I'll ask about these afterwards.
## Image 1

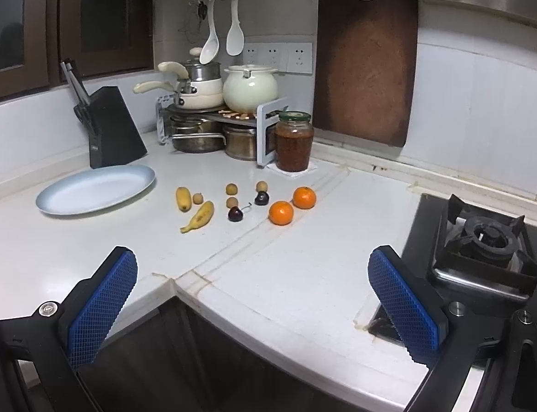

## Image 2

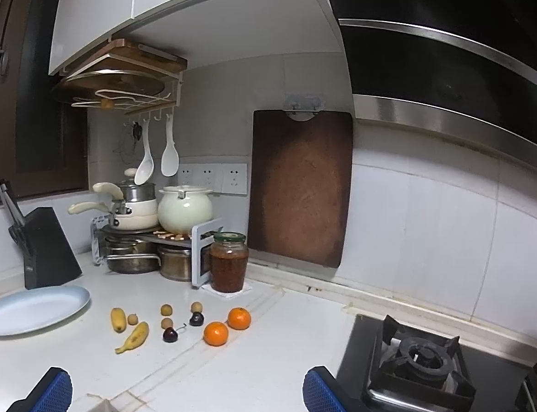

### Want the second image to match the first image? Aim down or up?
down

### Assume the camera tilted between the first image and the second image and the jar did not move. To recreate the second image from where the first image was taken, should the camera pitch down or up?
up

